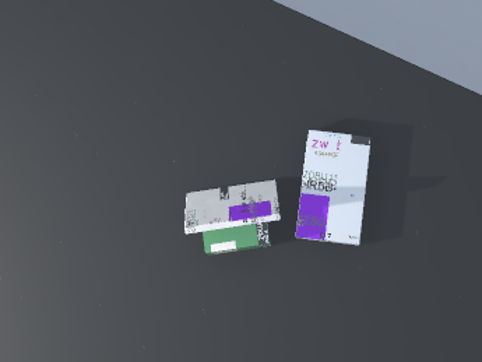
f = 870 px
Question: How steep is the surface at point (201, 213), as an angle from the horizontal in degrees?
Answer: 52

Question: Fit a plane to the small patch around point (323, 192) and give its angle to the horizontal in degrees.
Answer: 0

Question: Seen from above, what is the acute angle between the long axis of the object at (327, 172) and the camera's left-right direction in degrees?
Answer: 82

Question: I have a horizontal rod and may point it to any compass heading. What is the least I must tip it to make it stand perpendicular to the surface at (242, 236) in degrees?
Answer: 90

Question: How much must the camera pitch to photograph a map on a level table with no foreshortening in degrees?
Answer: 9

